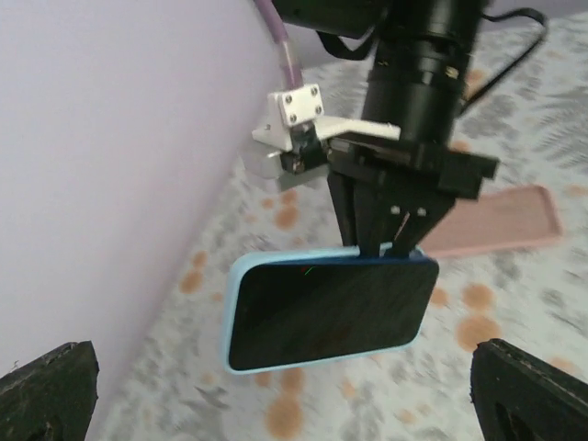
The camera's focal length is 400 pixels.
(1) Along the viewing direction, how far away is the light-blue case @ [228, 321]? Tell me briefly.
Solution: 21.7 centimetres, roughly.
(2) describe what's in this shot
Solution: A black robotic gripper holds a phone-like slab with a black face and light-blue edge above a floral-patterned surface, with a flat pink rectangular item behind it.
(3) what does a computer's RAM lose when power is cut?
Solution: Its stored data
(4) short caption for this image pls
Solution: Robot gripper over a floral surface
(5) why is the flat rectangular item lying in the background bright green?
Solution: It isn't green, it's pink
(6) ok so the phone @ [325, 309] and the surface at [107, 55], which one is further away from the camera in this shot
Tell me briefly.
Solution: The surface at [107, 55] lies farther out.
